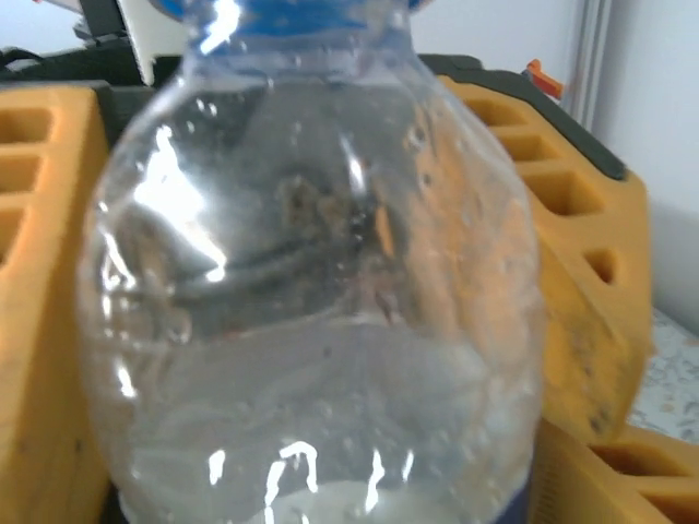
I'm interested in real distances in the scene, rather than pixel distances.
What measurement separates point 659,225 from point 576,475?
79.6 centimetres

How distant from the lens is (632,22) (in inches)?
26.02

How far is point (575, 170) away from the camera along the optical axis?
0.067 meters

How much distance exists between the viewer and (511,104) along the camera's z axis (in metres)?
0.081

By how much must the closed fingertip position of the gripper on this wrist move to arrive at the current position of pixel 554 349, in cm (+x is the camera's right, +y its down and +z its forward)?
(2.6, -2.2, -3.7)

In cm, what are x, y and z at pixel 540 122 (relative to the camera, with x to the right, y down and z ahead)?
(3.4, -2.5, 7.8)

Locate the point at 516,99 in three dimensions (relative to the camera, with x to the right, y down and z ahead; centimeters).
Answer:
(3.2, -3.1, 8.3)

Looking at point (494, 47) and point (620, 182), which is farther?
point (494, 47)

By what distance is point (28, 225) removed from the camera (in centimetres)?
4.5

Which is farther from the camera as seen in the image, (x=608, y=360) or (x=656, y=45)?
(x=656, y=45)

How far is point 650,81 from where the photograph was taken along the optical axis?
0.655 meters

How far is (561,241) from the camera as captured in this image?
0.055 meters

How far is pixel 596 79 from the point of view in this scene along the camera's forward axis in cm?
69.9

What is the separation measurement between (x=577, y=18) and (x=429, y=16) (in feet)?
0.791

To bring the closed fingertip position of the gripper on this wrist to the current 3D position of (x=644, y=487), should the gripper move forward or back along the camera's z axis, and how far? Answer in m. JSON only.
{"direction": "back", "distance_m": 0.035}

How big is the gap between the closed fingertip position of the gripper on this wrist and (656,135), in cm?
77.9

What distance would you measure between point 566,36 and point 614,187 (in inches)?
30.24

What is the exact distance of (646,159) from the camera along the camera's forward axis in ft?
2.273

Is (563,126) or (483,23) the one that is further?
(483,23)

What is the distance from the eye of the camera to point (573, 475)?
0.208 feet

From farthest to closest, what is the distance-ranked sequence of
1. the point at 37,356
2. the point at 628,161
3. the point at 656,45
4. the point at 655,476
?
1. the point at 628,161
2. the point at 656,45
3. the point at 655,476
4. the point at 37,356

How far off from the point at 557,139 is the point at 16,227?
0.079 m

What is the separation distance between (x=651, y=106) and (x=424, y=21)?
1.242 feet

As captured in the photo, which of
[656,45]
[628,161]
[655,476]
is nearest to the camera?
[655,476]

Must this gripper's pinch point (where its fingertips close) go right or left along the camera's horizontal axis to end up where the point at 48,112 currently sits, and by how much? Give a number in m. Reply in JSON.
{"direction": "left", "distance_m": 0.042}

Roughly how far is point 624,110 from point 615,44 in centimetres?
10.8

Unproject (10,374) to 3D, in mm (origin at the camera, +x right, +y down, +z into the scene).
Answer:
(-28, 9, 35)
